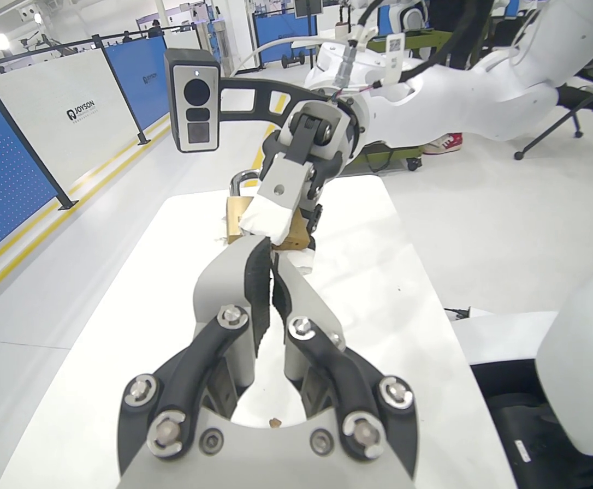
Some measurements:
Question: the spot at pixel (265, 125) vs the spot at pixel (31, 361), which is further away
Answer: spot at pixel (265, 125)

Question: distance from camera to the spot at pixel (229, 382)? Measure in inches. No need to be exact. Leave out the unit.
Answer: 3

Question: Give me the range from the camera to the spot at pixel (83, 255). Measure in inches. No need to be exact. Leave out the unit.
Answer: 62

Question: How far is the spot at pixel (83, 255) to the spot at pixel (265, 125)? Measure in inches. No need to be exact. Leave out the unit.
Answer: 93

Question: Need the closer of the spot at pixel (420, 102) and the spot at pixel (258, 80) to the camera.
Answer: spot at pixel (258, 80)

